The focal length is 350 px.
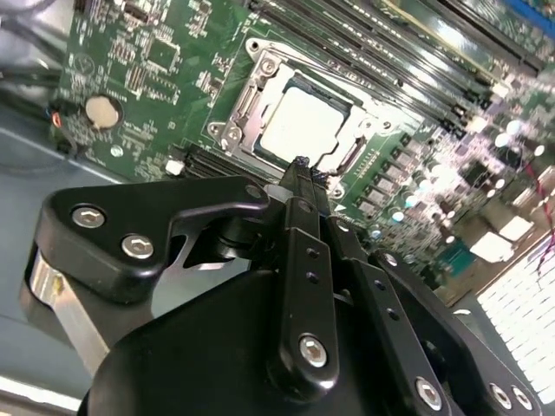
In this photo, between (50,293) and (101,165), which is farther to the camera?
(101,165)

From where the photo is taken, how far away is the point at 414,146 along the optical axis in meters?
0.22

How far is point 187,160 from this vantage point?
218mm

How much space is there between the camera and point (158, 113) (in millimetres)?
217

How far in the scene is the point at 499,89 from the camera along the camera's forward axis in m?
0.18

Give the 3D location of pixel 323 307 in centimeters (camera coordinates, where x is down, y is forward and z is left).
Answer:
(2.2, 7.4, -1.0)

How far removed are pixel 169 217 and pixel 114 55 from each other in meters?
0.16

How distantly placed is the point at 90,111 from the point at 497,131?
0.25 m

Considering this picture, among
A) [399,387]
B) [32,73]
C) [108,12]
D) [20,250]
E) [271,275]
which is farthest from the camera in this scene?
[32,73]

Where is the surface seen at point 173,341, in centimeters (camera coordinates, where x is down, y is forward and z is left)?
(2.4, 6.0, 1.8)

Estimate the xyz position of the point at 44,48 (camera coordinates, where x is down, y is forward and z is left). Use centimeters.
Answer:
(-10.0, 21.4, 14.5)

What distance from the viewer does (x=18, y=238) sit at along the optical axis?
0.17 m

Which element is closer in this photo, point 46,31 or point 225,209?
point 225,209

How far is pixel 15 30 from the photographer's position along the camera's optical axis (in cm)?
20.9

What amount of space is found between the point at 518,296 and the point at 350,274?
179 mm

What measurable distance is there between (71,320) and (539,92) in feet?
0.84

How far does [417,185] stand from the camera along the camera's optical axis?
23.5cm

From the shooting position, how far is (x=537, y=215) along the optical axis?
0.730 feet

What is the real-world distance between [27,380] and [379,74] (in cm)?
21.6

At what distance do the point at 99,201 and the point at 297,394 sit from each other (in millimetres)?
59

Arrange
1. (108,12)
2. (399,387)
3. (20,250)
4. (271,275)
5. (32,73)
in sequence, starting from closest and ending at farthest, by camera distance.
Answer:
1. (399,387)
2. (271,275)
3. (20,250)
4. (108,12)
5. (32,73)

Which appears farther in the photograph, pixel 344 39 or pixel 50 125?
pixel 50 125

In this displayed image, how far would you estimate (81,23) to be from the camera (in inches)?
7.59
